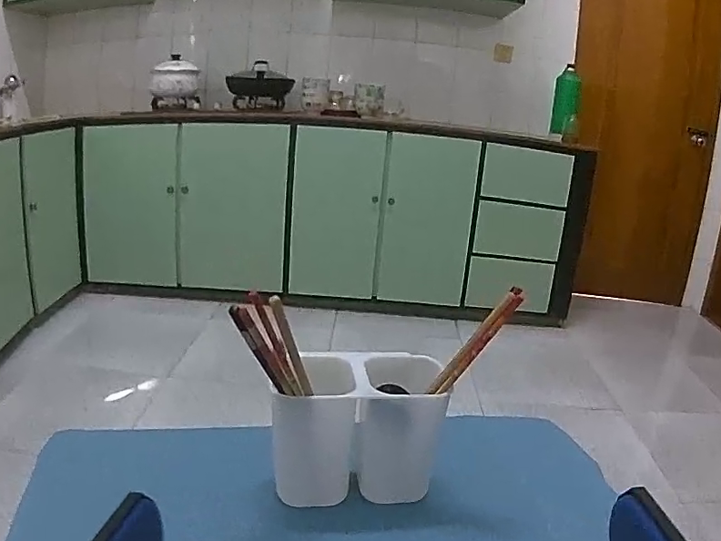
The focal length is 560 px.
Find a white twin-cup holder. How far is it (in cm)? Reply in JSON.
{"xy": [367, 431], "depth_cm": 46.0}
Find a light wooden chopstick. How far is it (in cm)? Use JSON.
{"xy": [483, 332], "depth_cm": 43.8}
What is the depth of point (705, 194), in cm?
264.5
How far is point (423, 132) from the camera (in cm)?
201.4
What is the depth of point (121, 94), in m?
2.39
